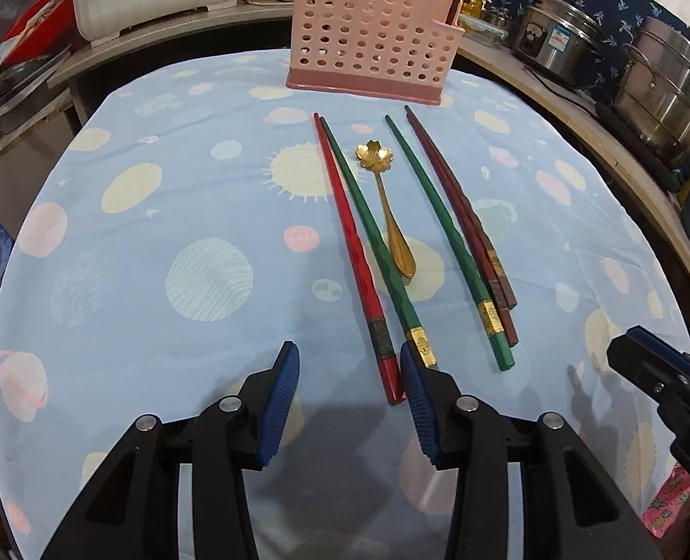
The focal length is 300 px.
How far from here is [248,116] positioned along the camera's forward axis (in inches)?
8.91

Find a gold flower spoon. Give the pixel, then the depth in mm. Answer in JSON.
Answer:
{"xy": [399, 249], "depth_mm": 162}

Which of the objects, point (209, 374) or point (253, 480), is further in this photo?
point (209, 374)

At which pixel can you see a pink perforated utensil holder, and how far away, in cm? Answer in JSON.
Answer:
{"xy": [370, 37], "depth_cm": 22.4}

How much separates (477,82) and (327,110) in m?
0.352

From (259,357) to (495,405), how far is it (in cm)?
11.4

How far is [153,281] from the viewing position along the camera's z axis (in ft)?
0.437

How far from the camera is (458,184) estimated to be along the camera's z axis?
204mm

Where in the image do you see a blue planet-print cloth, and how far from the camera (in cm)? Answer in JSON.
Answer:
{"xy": [155, 256], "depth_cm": 14.1}

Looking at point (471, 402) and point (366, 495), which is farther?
point (366, 495)

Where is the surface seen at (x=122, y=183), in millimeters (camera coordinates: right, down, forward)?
(-167, -70, 167)

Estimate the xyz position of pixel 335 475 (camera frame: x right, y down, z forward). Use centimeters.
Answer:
(-0.4, 7.9, 10.1)

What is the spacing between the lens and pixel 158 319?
0.406 ft

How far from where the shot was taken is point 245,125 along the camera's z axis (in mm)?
217

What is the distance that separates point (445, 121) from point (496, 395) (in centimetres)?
26.8

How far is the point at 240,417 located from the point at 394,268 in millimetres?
108

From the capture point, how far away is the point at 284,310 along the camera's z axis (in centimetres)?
13.7

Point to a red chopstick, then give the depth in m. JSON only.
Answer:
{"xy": [353, 251], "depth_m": 0.158}

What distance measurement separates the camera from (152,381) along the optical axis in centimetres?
10.8

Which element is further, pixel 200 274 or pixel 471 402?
pixel 200 274

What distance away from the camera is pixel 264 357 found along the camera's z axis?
4.88 inches
